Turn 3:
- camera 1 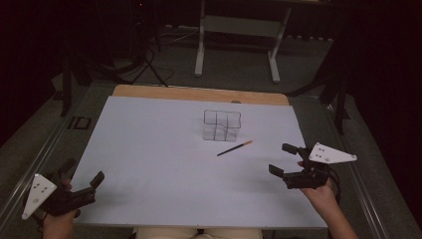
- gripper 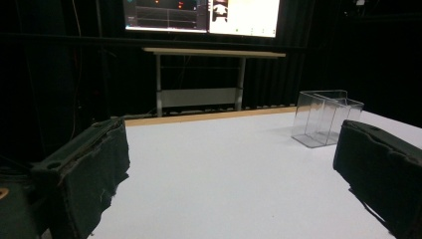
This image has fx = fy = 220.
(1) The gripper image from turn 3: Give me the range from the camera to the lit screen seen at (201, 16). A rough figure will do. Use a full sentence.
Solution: The estimated depth of the lit screen seen at (201, 16) from the camera is 1.7 meters.
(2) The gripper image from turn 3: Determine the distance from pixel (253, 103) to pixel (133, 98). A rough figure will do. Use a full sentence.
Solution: Pixel (253, 103) and pixel (133, 98) are 1.4 meters apart.
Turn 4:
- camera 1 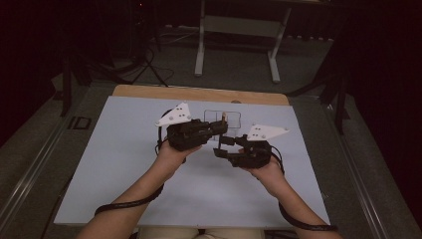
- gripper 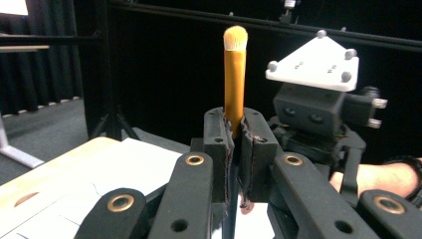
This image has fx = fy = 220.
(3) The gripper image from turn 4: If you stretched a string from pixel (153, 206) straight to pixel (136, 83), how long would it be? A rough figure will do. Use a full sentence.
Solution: distance from pixel (153, 206) to pixel (136, 83) is roughly 1.5 meters
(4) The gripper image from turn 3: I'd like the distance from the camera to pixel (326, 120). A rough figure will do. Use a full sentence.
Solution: The range from the camera to pixel (326, 120) is 0.4 meters.
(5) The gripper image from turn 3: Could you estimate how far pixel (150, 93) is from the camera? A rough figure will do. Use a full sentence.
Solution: The estimated depth of pixel (150, 93) from the camera is 2.2 meters.
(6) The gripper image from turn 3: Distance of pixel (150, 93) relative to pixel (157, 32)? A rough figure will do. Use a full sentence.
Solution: Measured in 3D, the distance from pixel (157, 32) to pixel (150, 93) is 0.7 meters.
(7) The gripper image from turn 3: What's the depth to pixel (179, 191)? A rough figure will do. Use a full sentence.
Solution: The camera depth at pixel (179, 191) is 0.3 meters.
